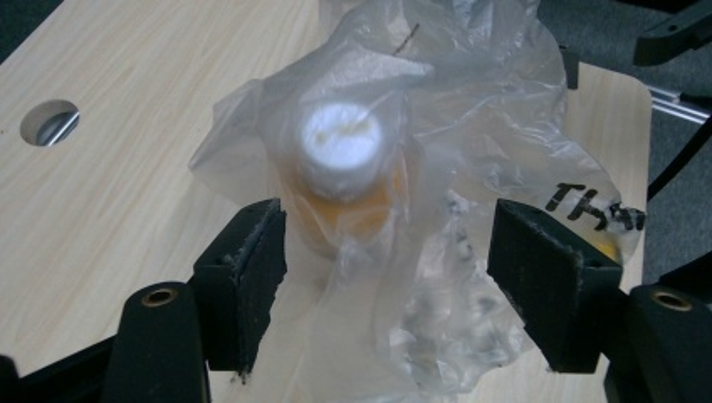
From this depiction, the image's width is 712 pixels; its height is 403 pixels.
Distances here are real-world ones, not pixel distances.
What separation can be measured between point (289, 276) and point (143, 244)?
0.391 feet

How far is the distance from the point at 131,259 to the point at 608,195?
342 millimetres

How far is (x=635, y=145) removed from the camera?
0.334 metres

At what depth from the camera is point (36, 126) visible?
12.91 inches

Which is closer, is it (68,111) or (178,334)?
(178,334)

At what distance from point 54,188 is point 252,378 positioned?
0.751 feet

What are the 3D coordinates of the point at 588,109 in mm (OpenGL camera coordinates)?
(223, 88, -348)

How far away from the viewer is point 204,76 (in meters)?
0.348

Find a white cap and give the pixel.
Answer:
(353, 163)

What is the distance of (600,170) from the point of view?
0.225 metres

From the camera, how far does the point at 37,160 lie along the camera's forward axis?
1.017 ft

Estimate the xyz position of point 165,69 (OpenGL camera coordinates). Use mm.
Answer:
(-184, 128, -350)

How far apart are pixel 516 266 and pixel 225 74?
0.337 meters

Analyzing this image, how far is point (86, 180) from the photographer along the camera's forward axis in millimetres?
304

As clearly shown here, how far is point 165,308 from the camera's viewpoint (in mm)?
63

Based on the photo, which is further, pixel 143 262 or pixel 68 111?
pixel 68 111

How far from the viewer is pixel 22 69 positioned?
34.6cm

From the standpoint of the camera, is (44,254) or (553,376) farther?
(44,254)
